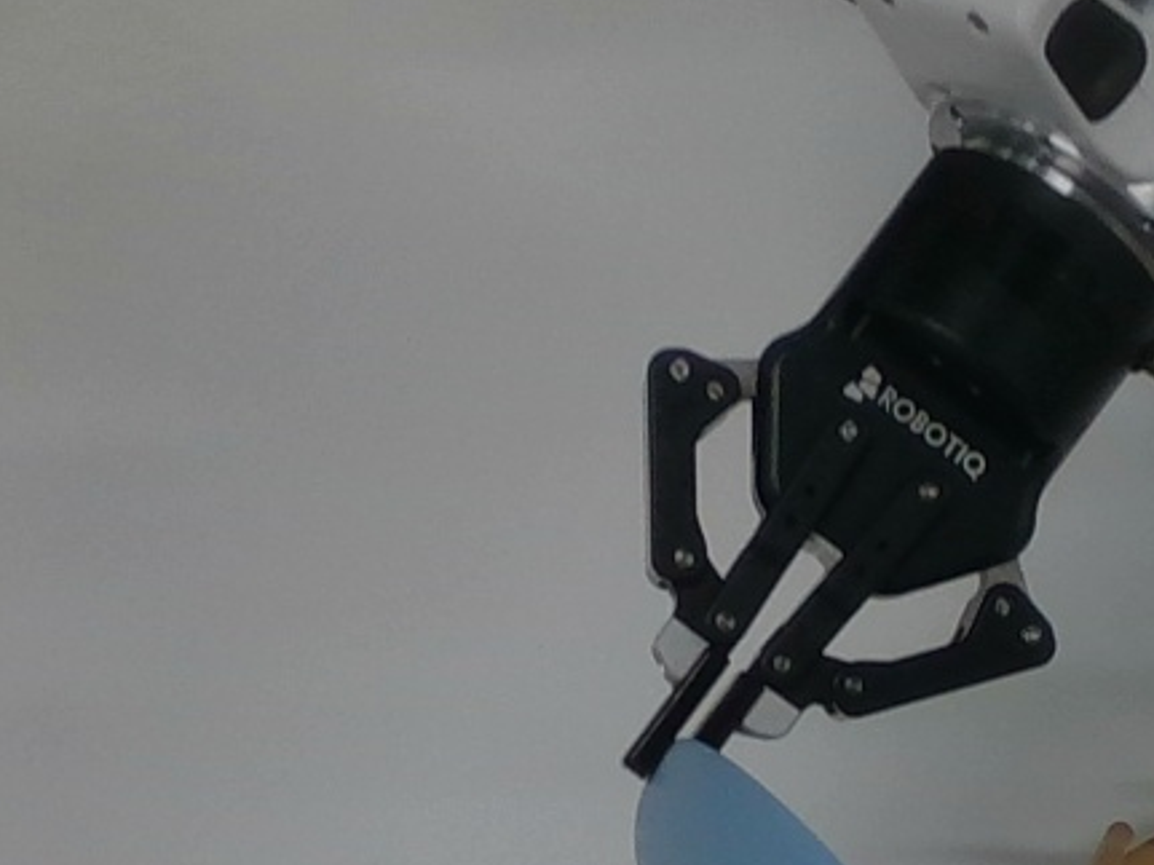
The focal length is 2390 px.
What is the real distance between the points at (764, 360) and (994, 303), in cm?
6.1
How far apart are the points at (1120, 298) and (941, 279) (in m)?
0.05
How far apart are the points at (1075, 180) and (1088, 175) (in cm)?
0.4
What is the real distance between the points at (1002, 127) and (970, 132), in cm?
1.9
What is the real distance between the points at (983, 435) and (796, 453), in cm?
4.8
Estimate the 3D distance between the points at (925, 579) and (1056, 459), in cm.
4.6
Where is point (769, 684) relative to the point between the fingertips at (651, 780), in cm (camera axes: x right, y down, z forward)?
3.0, -2.4, -0.2
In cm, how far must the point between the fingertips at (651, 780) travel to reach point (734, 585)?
5.4
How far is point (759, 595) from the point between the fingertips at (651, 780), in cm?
5.4
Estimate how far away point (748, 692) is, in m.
0.60
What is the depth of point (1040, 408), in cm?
59.1
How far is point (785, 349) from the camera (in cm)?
60.6
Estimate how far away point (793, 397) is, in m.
0.60
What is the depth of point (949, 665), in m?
0.60
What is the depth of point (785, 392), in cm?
60.5
